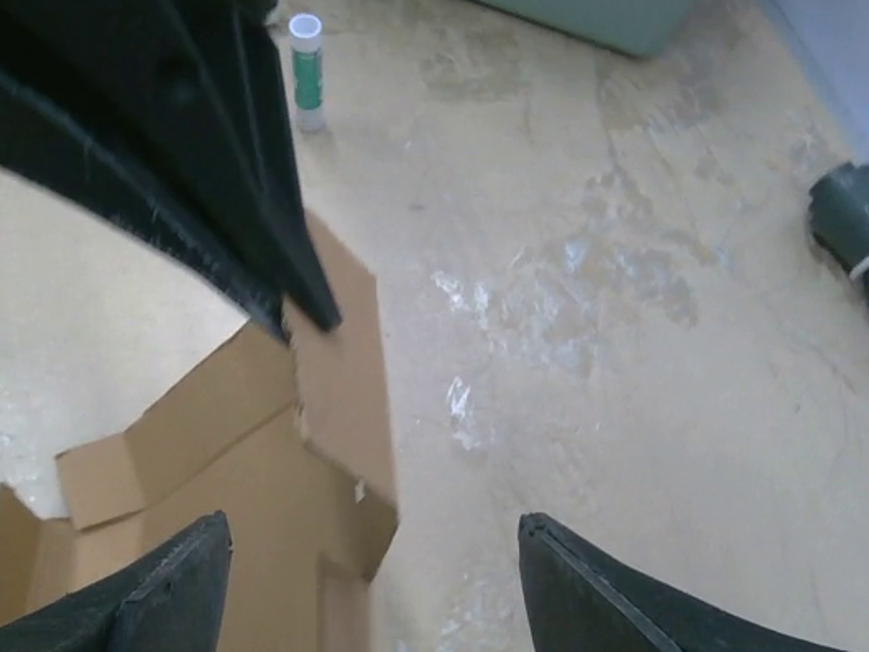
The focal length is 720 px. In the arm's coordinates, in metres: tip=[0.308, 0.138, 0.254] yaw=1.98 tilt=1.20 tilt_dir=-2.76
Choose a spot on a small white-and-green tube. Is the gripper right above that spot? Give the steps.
Small white-and-green tube: pixel (306, 25)
Going straight down, the gripper lands at: (350, 614)
Offset right in the image: about -0.033 m
Offset up in the image: about 0.334 m
Image right, in the arm's axes = (cos(yaw), sin(yaw)) = (cos(1.98), sin(1.98)) = (-0.398, 0.917)
Image up, in the arm's axes = (-sin(yaw), cos(yaw)) = (-0.917, -0.398)
Move = offset right * image right + offset up * image up = -0.033 * (-0.398, 0.917) + 0.334 * (-0.917, -0.398) = (-0.293, -0.163) m
New position = tip + move = (0.308, 0.138) + (-0.293, -0.163) = (0.015, -0.025) m
Length of the move = sqrt((-0.293)^2 + (-0.163)^2) = 0.335 m
Lined up (within 0.02 m)? 0.335 >= 0.02, so no
